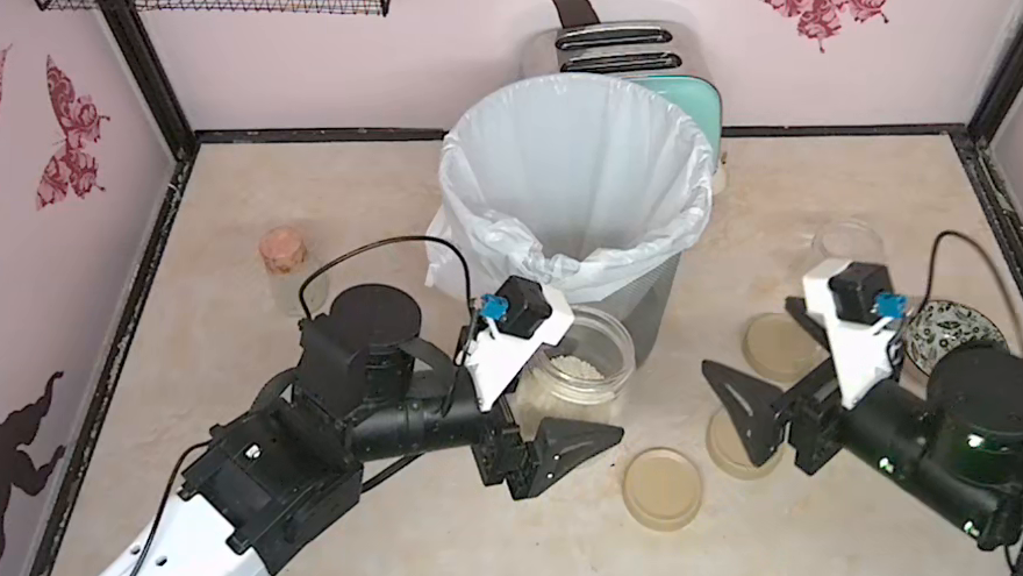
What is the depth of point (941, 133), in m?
1.270
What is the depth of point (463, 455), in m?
0.930
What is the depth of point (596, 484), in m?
0.908
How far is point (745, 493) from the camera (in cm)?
89.9
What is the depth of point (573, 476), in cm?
61.1
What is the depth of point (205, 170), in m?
1.219
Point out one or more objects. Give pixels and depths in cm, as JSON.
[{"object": "mint green toaster", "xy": [667, 58], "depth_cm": 107.5}, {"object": "small bottle with cork", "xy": [281, 248], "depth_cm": 96.7}]
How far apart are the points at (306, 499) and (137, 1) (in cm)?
81.7
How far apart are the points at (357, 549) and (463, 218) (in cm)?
38.0
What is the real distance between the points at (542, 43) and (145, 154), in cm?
59.1
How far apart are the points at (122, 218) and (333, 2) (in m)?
0.486
